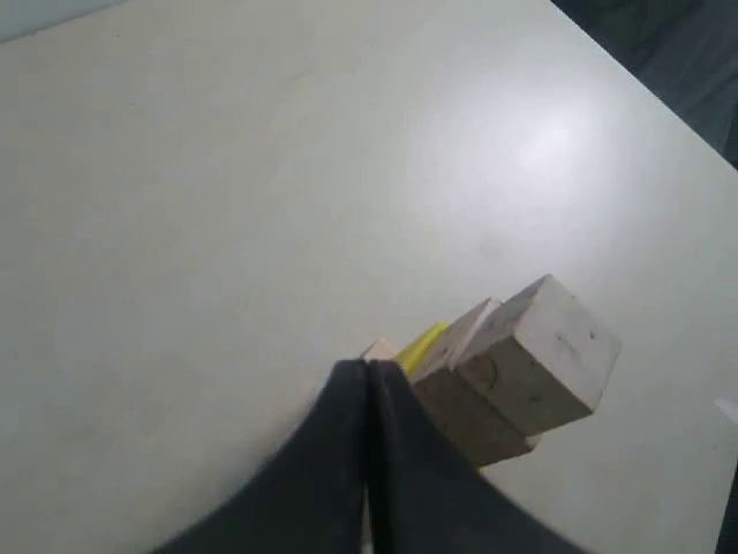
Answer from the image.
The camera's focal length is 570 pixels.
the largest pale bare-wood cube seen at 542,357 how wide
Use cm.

Best guess: 5.6 cm.

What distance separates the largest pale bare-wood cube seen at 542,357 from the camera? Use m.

The depth is 0.204 m.

